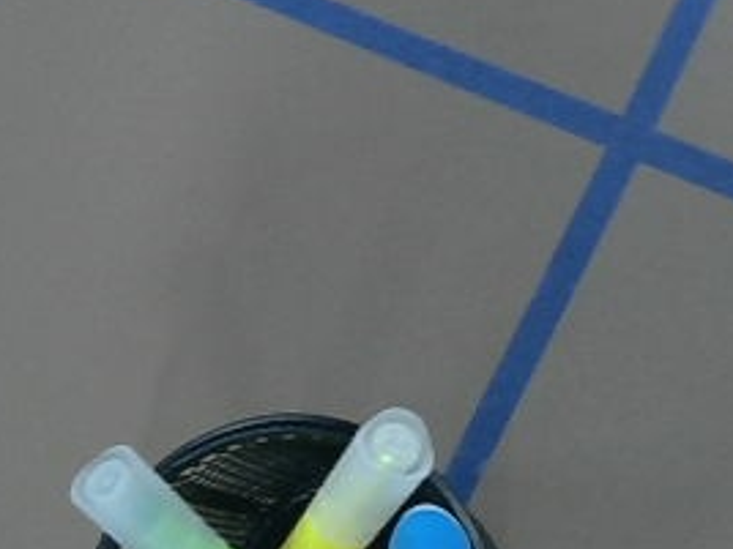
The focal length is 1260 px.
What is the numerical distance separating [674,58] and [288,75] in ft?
0.382

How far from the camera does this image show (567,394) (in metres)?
0.361

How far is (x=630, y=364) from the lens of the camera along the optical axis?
360 millimetres

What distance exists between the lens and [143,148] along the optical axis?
40.2 cm

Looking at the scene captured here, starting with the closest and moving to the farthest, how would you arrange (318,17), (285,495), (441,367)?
(285,495), (441,367), (318,17)

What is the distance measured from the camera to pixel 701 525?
346 millimetres

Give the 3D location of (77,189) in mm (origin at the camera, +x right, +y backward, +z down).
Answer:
(-91, -402, -27)

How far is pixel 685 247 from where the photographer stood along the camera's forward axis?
14.39 inches

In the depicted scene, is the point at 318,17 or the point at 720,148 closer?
the point at 720,148

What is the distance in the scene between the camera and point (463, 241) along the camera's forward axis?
0.377m

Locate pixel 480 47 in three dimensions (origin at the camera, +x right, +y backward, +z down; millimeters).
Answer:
(34, -391, -68)

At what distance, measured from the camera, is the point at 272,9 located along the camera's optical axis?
40.5cm

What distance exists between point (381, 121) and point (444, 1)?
0.042 meters

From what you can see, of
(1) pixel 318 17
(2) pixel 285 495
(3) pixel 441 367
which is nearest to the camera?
(2) pixel 285 495

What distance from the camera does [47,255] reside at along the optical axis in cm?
39.9

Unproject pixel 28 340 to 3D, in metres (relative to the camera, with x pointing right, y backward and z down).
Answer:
(-0.106, -0.393, 0.021)

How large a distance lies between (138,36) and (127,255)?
2.84 inches

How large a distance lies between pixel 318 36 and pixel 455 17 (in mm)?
43

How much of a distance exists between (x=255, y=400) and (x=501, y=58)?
127 millimetres

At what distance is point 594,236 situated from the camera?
1.216 feet

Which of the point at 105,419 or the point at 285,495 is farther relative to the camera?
the point at 105,419

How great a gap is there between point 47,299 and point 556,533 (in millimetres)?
173

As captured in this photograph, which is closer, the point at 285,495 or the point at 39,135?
the point at 285,495
